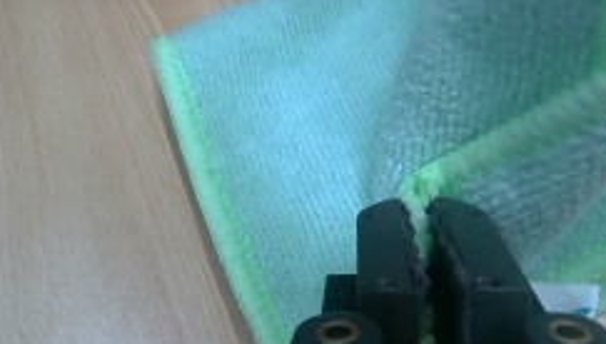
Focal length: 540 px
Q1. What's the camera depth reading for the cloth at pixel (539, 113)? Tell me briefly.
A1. 97 millimeters, roughly.

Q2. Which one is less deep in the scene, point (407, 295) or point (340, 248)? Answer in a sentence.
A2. Point (407, 295) is closer to the camera.

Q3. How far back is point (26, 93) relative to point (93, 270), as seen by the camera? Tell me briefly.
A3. Around 39 millimeters deeper.

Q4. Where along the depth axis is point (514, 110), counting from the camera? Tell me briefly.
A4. Somewhere near 103 millimeters.

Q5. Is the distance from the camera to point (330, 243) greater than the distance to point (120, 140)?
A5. no

